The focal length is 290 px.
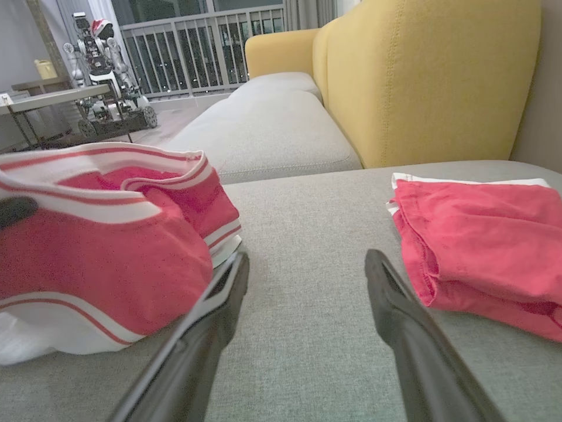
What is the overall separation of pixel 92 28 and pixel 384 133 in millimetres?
3090

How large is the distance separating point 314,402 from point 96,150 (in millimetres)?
219

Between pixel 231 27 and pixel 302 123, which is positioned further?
pixel 231 27

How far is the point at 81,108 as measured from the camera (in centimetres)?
290.3

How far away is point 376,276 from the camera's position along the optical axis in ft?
0.296

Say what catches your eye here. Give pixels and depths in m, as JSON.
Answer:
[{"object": "yellow backrest", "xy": [424, 77], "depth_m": 0.542}]

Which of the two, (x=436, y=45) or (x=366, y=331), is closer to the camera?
(x=366, y=331)

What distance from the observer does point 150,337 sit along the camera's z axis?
0.225 meters

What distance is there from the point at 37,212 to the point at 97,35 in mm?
3354

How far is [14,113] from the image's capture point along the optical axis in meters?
1.867

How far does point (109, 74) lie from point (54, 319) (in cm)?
318.6

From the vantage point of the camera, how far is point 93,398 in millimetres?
191

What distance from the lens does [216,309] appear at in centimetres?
8.0

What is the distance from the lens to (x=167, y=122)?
3.277m

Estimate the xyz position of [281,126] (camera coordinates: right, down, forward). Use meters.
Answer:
(0.002, -0.242, 0.855)

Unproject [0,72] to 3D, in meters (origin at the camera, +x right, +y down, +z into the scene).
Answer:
(-2.445, -1.205, 2.653)

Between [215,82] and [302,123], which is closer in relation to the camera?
[302,123]

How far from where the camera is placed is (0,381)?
0.691 ft
